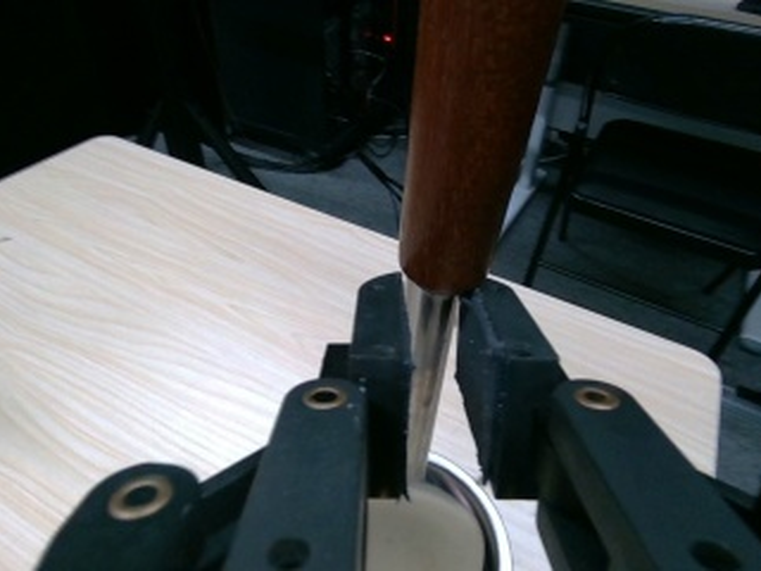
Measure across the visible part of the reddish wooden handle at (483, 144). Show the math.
Physical size ≈ 1.7 cm
Edges: (412, 136), (525, 149)
Size in the image = √((525 − 412)² + (149 − 136)²) = 114 px
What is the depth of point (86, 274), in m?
0.51
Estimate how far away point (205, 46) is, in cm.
153.1
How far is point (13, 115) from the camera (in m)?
1.05
